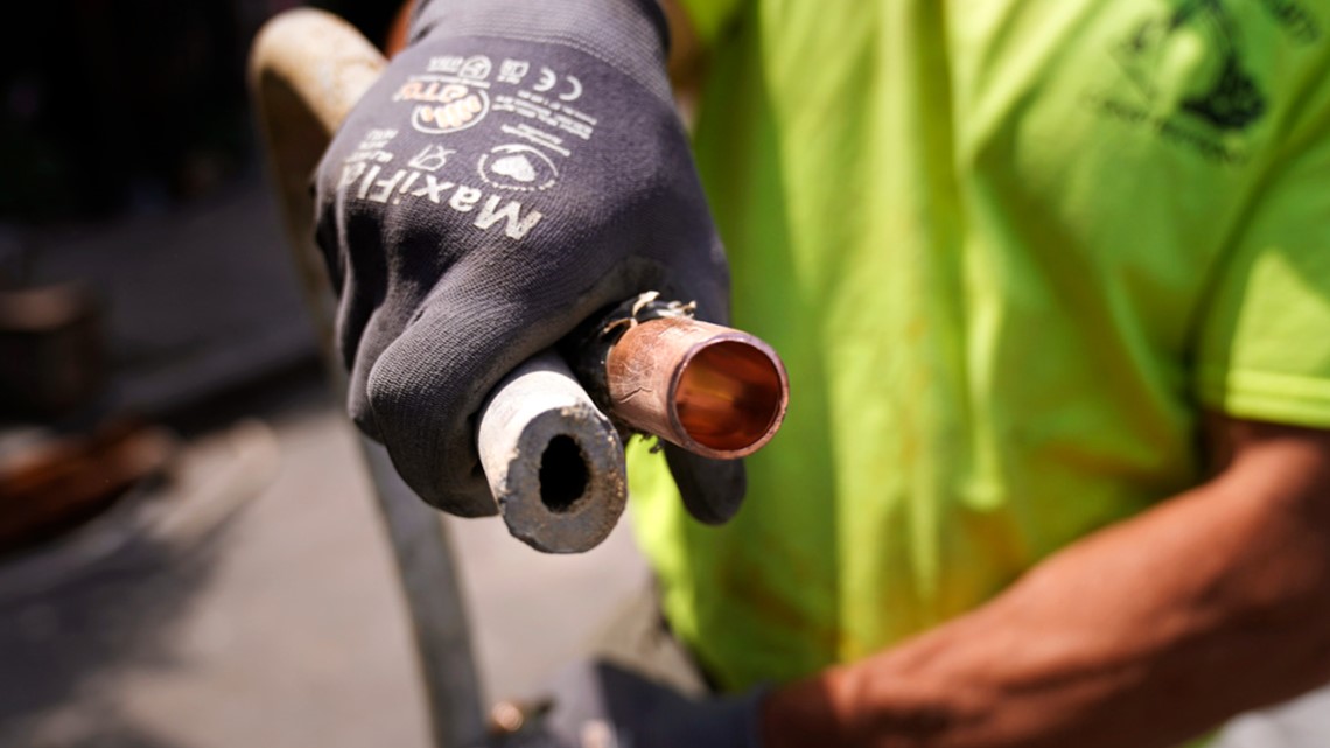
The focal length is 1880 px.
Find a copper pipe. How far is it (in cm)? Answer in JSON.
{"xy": [699, 386], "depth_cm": 42.9}
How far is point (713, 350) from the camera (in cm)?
42.5
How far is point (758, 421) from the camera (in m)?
0.436
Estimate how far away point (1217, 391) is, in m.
0.600
